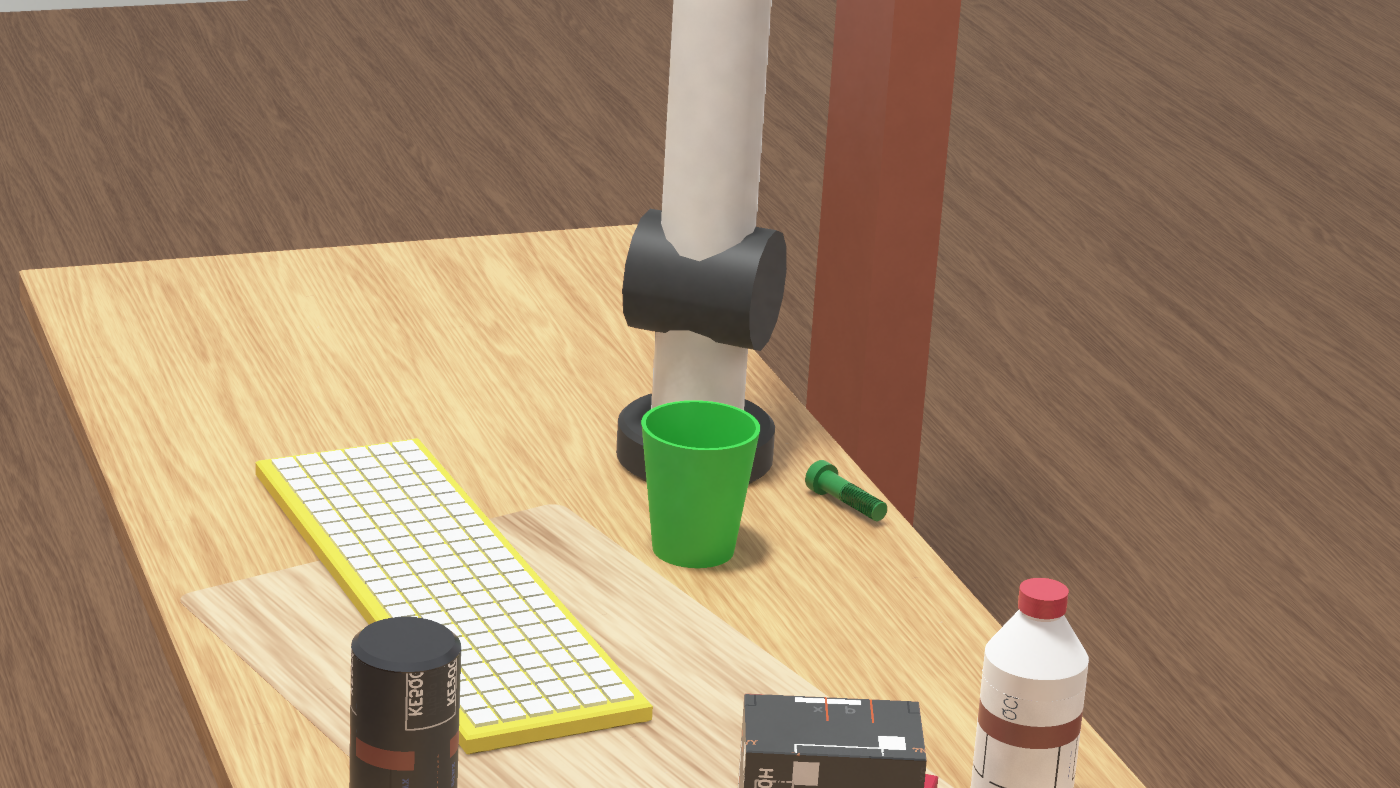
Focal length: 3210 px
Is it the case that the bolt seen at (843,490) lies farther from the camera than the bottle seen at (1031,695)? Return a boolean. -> true
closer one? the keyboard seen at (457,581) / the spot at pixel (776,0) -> the keyboard seen at (457,581)
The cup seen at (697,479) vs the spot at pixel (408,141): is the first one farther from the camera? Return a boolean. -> false
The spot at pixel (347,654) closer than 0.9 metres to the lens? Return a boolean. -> false
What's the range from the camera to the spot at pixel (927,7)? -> 3.41 metres
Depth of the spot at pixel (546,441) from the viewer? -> 2.48 metres
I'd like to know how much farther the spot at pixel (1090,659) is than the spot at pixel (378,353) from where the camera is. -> 1.51 metres
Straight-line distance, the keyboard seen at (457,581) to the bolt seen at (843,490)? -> 0.33 metres
